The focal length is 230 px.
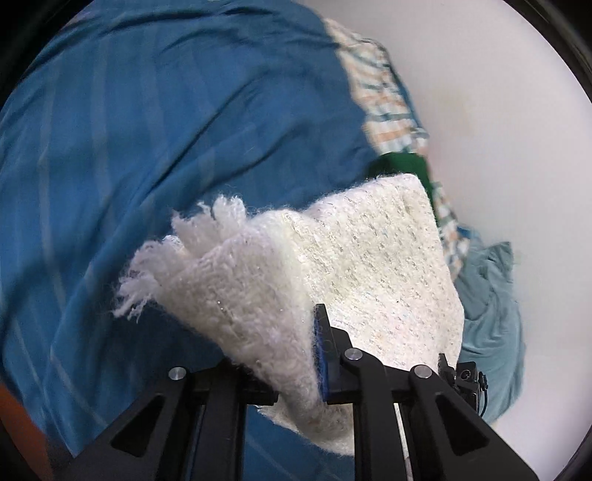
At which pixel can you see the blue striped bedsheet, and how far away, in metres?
(148, 148), 0.170 metres

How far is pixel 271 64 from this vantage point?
296 mm

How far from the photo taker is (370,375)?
66mm

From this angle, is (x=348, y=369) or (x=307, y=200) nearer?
(x=348, y=369)

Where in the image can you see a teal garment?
[492, 296]

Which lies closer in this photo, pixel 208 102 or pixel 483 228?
pixel 208 102

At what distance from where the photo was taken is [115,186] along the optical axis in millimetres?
147

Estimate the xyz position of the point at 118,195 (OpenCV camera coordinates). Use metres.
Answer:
(-0.155, -0.048, 0.149)

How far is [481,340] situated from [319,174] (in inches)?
36.58

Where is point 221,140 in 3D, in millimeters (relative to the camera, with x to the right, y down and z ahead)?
(-86, -126, 228)

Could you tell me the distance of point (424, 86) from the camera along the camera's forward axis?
2.496 ft

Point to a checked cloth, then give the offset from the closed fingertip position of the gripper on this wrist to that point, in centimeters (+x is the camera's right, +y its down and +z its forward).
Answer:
[385, 96], offset (32.0, -59.3, 51.4)

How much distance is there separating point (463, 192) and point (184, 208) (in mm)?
1175

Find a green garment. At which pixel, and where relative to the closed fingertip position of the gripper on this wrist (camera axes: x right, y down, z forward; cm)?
(403, 163), offset (25.0, -23.9, 33.5)

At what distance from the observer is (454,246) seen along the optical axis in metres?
0.729

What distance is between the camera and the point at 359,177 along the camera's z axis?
0.440 meters

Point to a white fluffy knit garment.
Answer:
[333, 281]

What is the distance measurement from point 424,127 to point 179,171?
44.76 inches

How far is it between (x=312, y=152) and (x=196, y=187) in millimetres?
207

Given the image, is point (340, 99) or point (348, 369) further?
point (340, 99)

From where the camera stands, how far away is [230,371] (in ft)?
0.229

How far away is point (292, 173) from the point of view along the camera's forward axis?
30.2 cm
